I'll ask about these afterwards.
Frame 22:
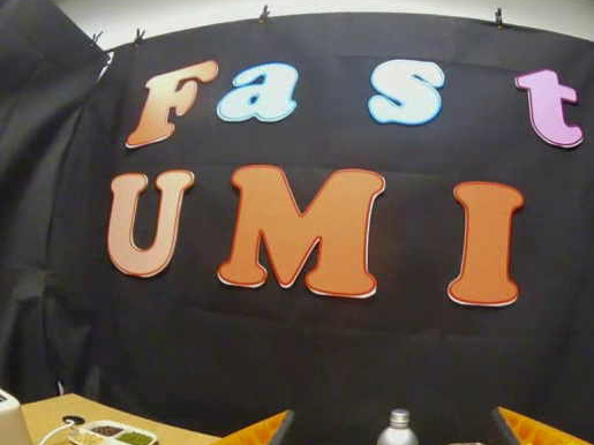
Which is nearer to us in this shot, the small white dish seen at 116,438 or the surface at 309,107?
That's the small white dish seen at 116,438.
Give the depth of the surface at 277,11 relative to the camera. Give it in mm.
I'd say 1223 millimetres.
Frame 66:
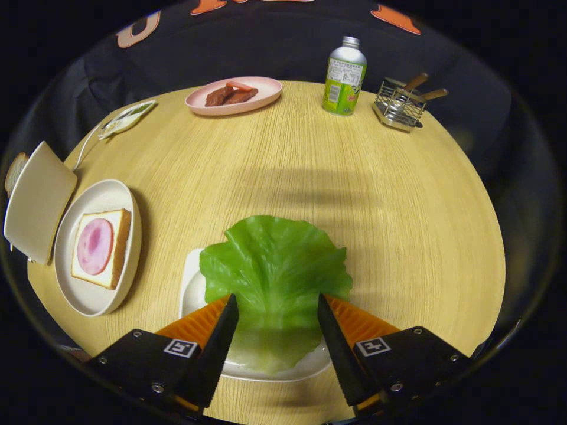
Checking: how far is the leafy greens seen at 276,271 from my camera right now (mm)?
The camera is 139 millimetres from the leafy greens seen at 276,271.
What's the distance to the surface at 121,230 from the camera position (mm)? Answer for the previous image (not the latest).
The camera is 1034 millimetres from the surface at 121,230.
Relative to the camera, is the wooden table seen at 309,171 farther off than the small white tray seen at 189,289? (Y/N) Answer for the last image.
Y
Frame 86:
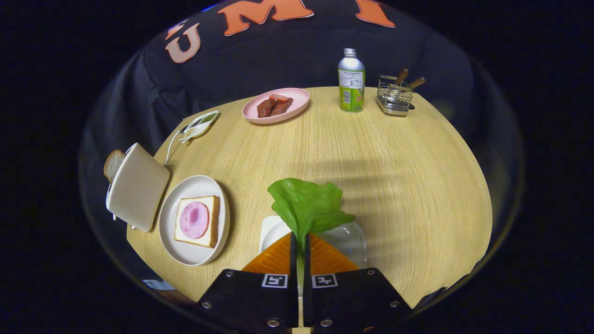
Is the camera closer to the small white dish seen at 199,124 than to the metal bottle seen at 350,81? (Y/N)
N
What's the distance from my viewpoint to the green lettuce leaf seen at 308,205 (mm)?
Somewhere near 159 millimetres.
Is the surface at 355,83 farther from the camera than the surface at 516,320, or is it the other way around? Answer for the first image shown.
That would be the surface at 355,83.
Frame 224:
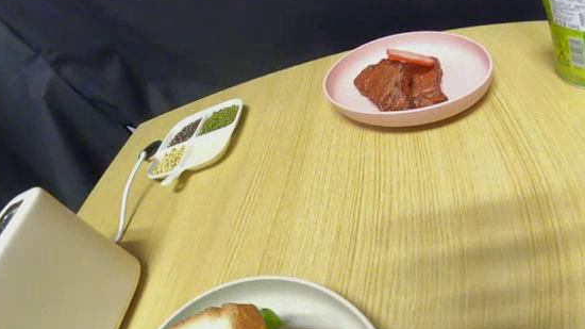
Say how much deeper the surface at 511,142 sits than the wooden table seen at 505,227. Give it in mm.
The surface at 511,142 is 54 millimetres farther back.
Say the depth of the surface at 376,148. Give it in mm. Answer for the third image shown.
Roughly 263 millimetres from the viewpoint.
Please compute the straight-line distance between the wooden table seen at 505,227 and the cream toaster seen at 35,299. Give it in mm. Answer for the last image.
approx 372 millimetres
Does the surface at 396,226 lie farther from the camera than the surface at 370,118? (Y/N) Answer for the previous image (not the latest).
N
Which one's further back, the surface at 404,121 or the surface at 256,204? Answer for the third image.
It would be the surface at 404,121.
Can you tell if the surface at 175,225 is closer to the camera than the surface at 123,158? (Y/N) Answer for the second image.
Y
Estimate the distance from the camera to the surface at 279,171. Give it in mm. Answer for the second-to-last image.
That's 271 millimetres.
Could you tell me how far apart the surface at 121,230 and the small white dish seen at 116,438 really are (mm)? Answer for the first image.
About 654 millimetres apart.
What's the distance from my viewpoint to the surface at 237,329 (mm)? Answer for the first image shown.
I'd estimate 853 millimetres.
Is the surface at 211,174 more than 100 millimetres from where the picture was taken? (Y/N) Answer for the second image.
Y
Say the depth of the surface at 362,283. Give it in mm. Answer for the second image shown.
161 millimetres, roughly.
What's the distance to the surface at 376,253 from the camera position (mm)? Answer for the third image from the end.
That's 177 millimetres.
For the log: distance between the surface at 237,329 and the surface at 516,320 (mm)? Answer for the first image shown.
They're about 637 millimetres apart.
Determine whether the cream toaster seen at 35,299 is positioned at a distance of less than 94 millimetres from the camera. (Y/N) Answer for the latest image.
N
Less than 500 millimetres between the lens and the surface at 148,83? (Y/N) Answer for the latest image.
N
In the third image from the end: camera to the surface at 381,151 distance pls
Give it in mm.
253 millimetres from the camera.
